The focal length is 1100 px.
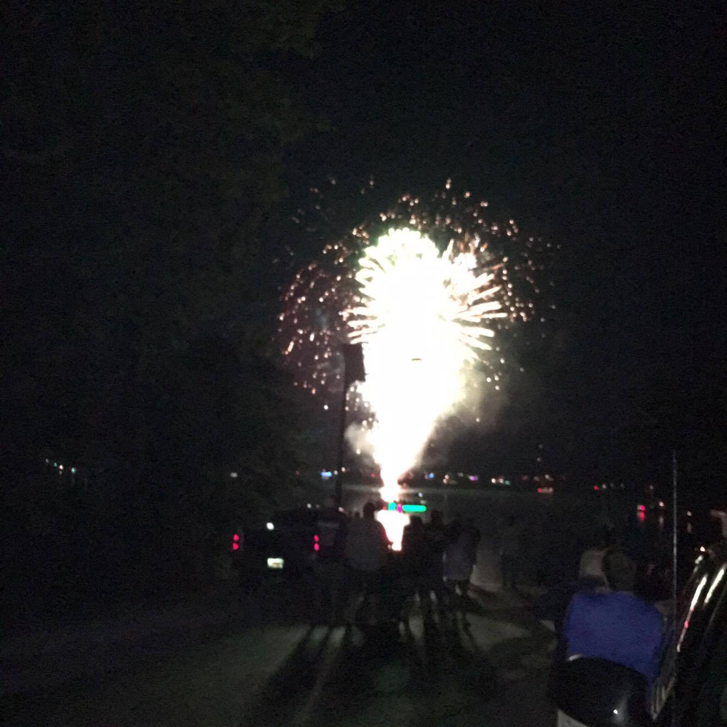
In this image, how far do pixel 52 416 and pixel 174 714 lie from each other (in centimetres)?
748

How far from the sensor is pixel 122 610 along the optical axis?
1709cm

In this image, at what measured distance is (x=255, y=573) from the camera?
69.1 feet

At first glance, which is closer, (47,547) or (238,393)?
(47,547)

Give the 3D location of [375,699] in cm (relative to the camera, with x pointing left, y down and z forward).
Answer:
(-11, 329, 1076)

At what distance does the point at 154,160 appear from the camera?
15.4 metres

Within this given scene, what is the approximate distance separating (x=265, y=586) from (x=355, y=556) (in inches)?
246

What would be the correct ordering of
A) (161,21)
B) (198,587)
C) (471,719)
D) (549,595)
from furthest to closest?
(198,587) → (161,21) → (471,719) → (549,595)

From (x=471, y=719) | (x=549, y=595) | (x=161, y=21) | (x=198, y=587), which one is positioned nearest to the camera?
(x=549, y=595)

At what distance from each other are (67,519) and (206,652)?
5.42 metres

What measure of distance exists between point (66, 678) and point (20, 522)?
182 inches

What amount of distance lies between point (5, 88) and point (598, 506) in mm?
19717

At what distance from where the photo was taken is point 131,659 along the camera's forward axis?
42.6 ft

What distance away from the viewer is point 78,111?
47.4 ft

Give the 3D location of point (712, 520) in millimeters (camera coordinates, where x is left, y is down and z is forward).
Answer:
(-7000, 3142, 22047)

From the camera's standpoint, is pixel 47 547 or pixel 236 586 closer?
pixel 47 547

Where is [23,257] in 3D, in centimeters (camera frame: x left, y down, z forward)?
(457, -143, 1480)

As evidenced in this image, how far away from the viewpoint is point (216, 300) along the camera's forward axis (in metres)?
16.8

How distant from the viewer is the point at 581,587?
739 centimetres

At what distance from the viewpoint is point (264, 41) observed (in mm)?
16125

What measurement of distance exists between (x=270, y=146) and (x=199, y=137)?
1496 millimetres

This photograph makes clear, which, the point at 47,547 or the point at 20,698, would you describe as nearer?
the point at 20,698

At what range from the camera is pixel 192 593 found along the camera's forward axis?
66.5 feet
